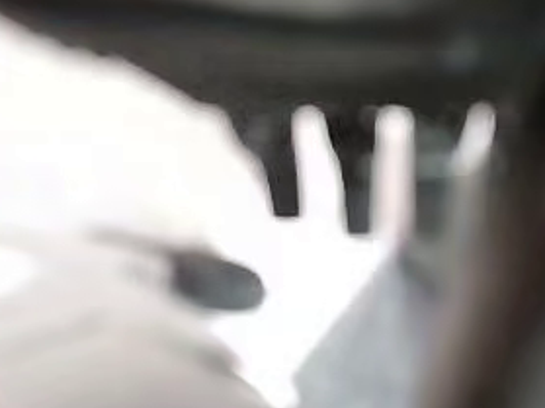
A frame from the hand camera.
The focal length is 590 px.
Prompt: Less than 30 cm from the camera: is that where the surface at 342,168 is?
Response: Yes

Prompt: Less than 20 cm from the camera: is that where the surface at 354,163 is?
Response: Yes

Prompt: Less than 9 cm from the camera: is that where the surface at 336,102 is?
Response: Yes

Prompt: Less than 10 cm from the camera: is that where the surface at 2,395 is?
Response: Yes

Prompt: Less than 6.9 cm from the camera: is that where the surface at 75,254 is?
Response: No

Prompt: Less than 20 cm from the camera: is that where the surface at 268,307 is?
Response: No

